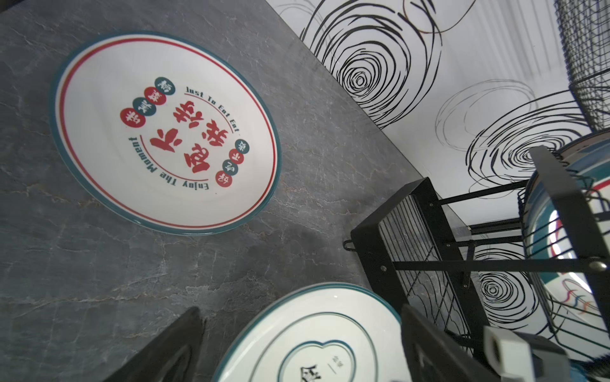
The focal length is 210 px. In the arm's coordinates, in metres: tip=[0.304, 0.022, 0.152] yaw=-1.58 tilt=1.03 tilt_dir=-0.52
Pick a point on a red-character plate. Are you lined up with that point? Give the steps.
Red-character plate: pixel (164, 129)
Spot straight below the gripper: (205, 298)
Offset right in the picture ≈ -0.065 m
Offset up in the picture ≈ 0.148 m
Picture right, in the arm's axes = (cos(yaw), sin(yaw)) = (cos(-1.58), sin(-1.58)) = (-0.009, -1.000)
Picture up, in the arm's axes = (-sin(yaw), cos(yaw)) = (1.000, -0.009)
Move = offset right × picture right + offset up × picture up = -0.065 × (-0.009, -1.000) + 0.148 × (1.000, -0.009) = (0.149, 0.064) m
Target = tip + move = (0.304, 0.022) + (0.149, 0.064) = (0.453, 0.086) m
Distance to move = √(0.149² + 0.064²) = 0.162 m
Lined up (within 0.02 m)? 0.162 ≥ 0.02, so no
